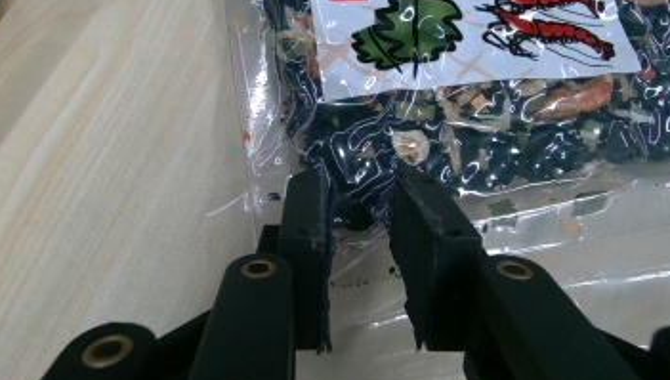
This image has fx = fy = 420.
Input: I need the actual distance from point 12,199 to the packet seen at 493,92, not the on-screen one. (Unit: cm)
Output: 15.1
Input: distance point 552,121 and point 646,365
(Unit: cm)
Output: 8.1
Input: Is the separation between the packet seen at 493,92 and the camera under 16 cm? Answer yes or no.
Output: yes
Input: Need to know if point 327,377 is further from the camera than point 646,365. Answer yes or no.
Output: yes
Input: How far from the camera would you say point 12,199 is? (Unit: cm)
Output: 12.6
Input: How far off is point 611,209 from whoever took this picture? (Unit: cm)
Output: 11.5
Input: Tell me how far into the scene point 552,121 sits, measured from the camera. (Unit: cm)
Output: 12.3
